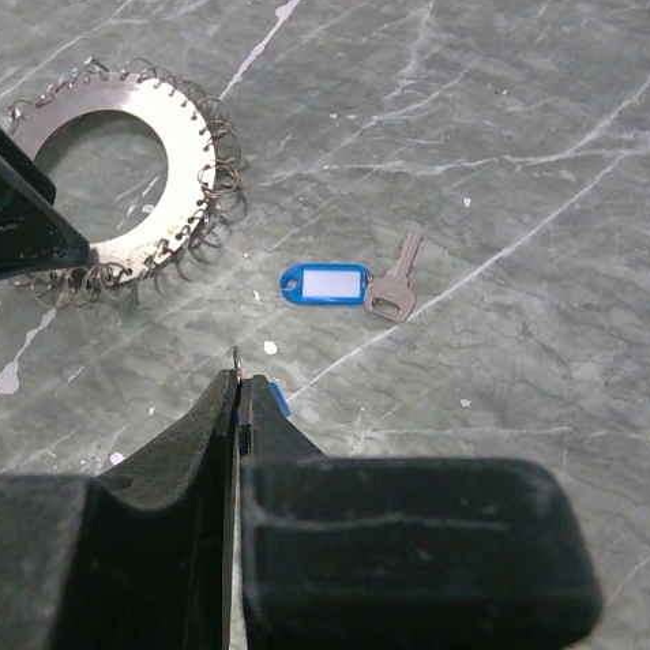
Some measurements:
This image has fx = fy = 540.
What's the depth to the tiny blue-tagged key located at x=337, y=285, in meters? In camera coordinates, the tiny blue-tagged key located at x=337, y=285 has a depth of 0.278 m.
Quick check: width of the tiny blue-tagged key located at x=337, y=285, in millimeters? For the tiny blue-tagged key located at x=337, y=285, the width is 22 mm.
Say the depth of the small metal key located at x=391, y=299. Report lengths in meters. The camera is separated from the small metal key located at x=391, y=299 by 0.272 m.
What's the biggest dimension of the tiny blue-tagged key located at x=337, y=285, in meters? The estimated length of the tiny blue-tagged key located at x=337, y=285 is 0.044 m.
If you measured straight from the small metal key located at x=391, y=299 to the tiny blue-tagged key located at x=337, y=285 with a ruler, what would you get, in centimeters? The 3D distance between the small metal key located at x=391, y=299 and the tiny blue-tagged key located at x=337, y=285 comes to 2.9 cm.
